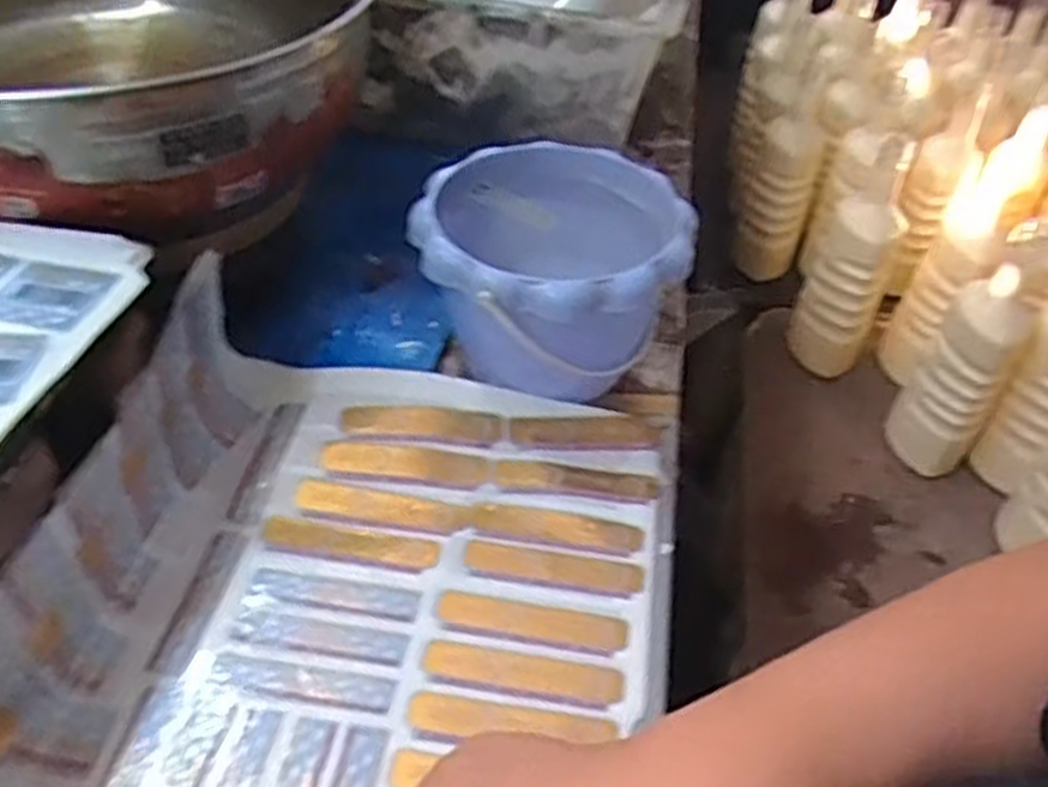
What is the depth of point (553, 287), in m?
0.530
